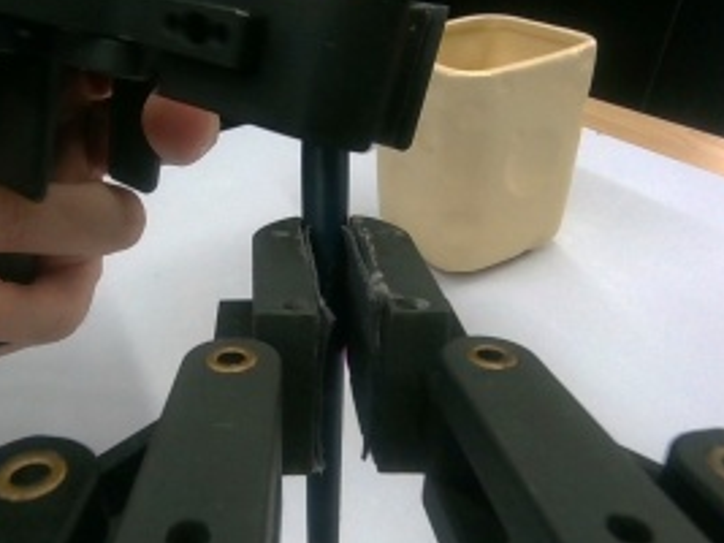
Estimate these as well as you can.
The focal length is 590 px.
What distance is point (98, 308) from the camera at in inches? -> Around 12.3 inches.
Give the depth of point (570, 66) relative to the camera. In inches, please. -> Around 10.9 inches.
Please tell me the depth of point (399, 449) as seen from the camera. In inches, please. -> Around 3.2 inches.
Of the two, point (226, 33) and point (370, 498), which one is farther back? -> Point (370, 498).
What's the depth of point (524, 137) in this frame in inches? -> Around 11.2 inches.
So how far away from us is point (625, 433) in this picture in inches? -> Around 9.5 inches.
